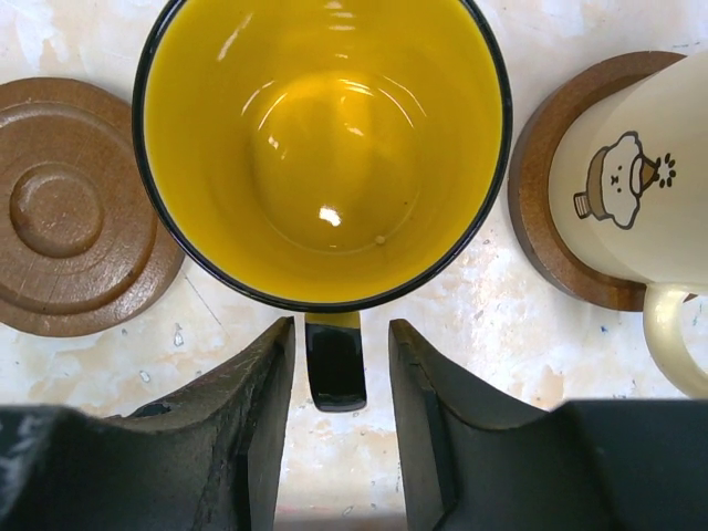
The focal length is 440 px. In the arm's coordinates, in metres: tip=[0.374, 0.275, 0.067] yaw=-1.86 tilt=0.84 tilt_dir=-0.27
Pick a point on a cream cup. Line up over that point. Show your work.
Cream cup: at (635, 178)
Spot straight below the gripper: (343, 327)
Offset right in the picture: about 0.088 m
Offset up in the picture: about 0.048 m
Picture right, in the arm's axes = (cos(yaw), sin(yaw)) = (cos(-1.86), sin(-1.86)) = (-0.285, -0.958)
Picture up, in the arm's axes = (-sin(yaw), cos(yaw)) = (0.958, -0.285)
Move = offset right * picture right + offset up * picture up = 0.088 * (-0.285, -0.958) + 0.048 * (0.958, -0.285) = (0.021, -0.098) m
Goal = tip + move = (0.374, 0.275) + (0.021, -0.098) = (0.395, 0.177) m
Length of the move = sqrt(0.021^2 + (-0.098)^2) = 0.100 m
Lined up before moving (within 0.02 m)? 0.100 >= 0.02, so no
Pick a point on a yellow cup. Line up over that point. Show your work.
Yellow cup: at (320, 143)
Spot straight below the gripper: (343, 327)
Offset right in the picture: about -0.010 m
Offset up in the picture: about 0.069 m
Picture right, in the arm's axes = (cos(yaw), sin(yaw)) = (cos(-1.86), sin(-1.86)) = (-0.285, -0.958)
Picture up, in the arm's axes = (-sin(yaw), cos(yaw)) = (0.958, -0.285)
Move = offset right * picture right + offset up * picture up = -0.010 * (-0.285, -0.958) + 0.069 * (0.958, -0.285) = (0.069, -0.010) m
Goal = tip + move = (0.374, 0.275) + (0.069, -0.010) = (0.443, 0.265) m
Length of the move = sqrt(0.069^2 + (-0.010)^2) = 0.070 m
Lined up before moving (within 0.02 m)? 0.070 >= 0.02, so no
